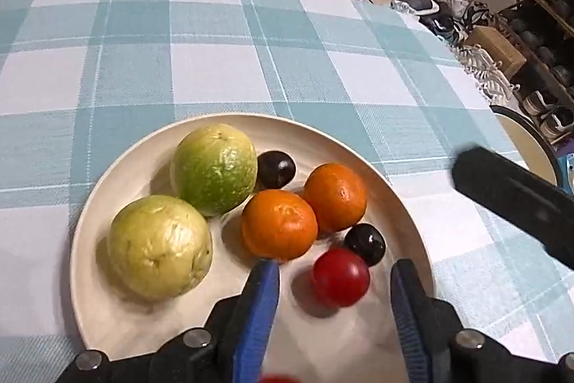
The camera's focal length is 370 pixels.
The breadth of the red tomato seen at (340, 274) is about 35 mm.
The camera's distance to the fruit plate comes out to 213 mm.
